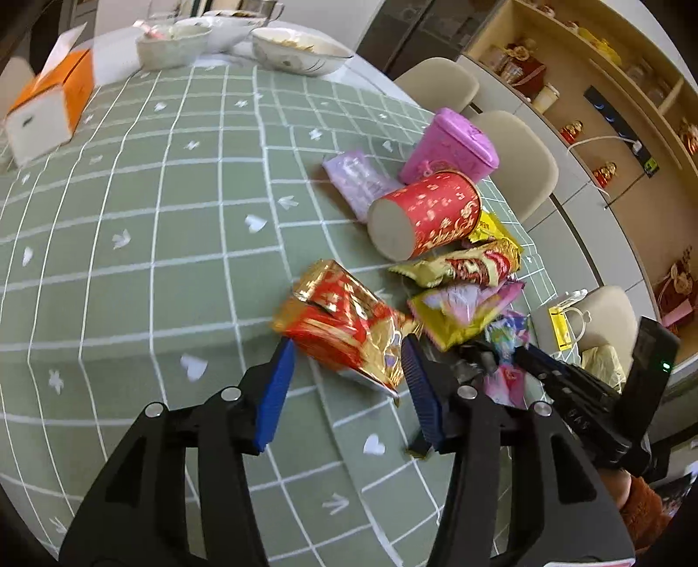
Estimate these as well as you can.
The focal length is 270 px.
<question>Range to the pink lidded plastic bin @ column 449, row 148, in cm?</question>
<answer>23 centimetres, roughly.</answer>
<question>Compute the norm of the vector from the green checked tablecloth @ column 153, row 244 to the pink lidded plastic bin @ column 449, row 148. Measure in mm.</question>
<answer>That's roughly 264 millimetres.</answer>
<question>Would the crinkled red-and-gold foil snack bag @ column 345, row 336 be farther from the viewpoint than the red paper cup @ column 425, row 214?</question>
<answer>No.</answer>
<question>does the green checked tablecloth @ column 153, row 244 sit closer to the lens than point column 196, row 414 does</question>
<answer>No.</answer>
